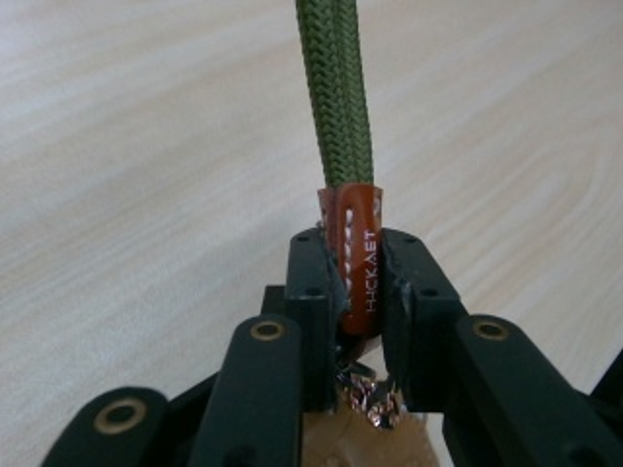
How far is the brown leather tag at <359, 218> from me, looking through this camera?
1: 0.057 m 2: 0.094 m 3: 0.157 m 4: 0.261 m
2
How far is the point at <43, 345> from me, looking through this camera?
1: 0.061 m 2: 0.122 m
2
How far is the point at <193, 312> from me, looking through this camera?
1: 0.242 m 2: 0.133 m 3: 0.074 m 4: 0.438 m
2
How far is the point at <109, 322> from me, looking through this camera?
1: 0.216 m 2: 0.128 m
2
